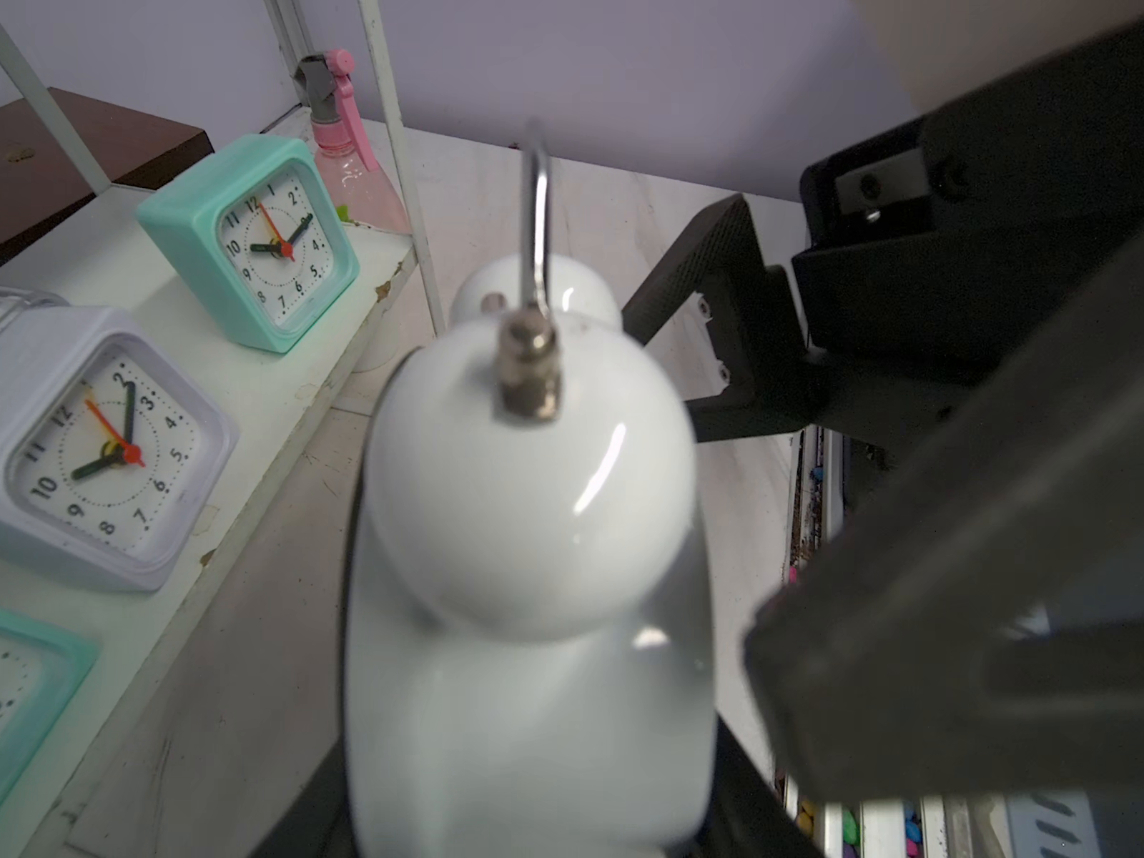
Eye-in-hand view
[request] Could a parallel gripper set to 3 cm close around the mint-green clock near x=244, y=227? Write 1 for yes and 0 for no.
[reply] 0
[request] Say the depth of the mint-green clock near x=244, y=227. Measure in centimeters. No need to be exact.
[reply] Around 18 cm
